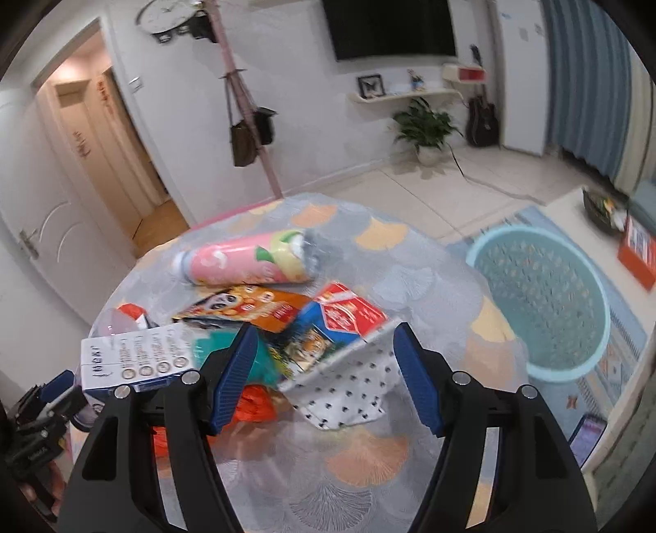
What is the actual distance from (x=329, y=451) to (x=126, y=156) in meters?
3.39

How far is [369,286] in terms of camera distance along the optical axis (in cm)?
22.7

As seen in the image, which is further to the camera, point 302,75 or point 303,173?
point 303,173

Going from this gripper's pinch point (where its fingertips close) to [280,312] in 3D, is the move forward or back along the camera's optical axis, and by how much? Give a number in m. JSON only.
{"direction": "forward", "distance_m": 0.064}

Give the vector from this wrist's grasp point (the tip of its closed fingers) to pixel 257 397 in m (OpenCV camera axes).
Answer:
(-0.044, 0.044, 0.006)

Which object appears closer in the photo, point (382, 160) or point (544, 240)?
point (544, 240)

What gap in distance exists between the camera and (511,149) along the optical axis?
5.902 feet

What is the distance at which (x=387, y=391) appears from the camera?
162 millimetres

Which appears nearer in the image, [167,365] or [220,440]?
[167,365]

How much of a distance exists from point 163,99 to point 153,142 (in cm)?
29.6

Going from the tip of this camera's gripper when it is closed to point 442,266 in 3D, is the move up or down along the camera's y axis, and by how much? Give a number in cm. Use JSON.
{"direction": "up", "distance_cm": 3.6}

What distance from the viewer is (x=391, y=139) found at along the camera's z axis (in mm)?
1737

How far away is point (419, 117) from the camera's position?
1.51m

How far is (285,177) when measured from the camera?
67.09 inches

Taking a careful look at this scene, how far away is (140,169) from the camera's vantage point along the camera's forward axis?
7.385 feet

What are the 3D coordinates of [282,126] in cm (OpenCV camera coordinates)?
(-29.7, -91.5, 145.8)

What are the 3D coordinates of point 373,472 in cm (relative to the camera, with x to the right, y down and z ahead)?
(3.0, 13.6, 12.4)

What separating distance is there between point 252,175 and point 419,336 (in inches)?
66.23

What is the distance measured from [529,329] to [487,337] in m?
0.39

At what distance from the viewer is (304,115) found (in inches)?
56.84

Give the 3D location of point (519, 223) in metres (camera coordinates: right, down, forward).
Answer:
(0.647, -0.145, 0.664)

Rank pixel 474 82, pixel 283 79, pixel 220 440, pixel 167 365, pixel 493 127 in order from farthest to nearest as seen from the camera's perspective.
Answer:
pixel 493 127 > pixel 474 82 > pixel 283 79 > pixel 220 440 > pixel 167 365

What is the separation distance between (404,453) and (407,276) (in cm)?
15.0

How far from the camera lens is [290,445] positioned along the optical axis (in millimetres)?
149

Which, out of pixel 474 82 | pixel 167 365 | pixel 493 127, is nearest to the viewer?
pixel 167 365

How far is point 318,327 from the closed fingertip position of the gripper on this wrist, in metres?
0.06

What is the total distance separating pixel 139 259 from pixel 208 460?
2517 millimetres
